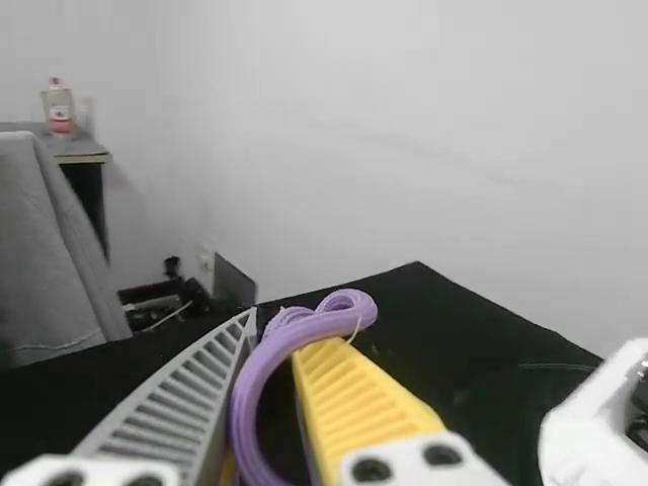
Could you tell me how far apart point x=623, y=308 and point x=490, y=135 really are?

roughly 343 mm

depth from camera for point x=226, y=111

roughly 1535 mm

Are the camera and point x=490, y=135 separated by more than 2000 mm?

no

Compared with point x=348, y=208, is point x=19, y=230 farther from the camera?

no

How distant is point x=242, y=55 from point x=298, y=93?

roughly 302 mm

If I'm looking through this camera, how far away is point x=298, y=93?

roughly 1215 mm

